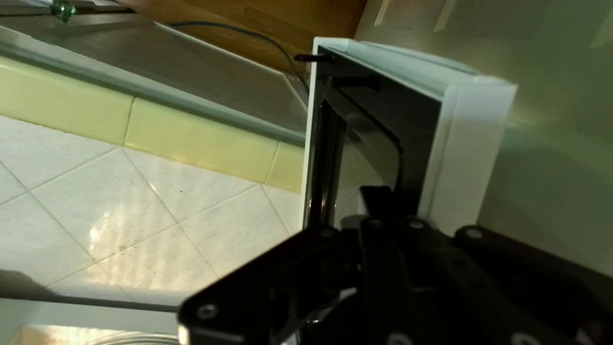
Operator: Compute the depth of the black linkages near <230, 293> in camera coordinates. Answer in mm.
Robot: 92 millimetres.
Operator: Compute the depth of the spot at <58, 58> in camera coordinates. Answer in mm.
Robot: 392 millimetres.
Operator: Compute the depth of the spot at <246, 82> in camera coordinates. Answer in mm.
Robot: 801 millimetres.
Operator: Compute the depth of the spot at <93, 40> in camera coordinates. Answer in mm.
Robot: 532 millimetres.
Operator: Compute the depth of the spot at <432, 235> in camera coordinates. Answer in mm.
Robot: 121 millimetres.
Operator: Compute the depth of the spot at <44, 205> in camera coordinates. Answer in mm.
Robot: 386 millimetres.
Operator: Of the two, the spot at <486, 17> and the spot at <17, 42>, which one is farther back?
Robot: The spot at <486, 17>.
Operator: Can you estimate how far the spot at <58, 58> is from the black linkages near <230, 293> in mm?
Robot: 428 millimetres.
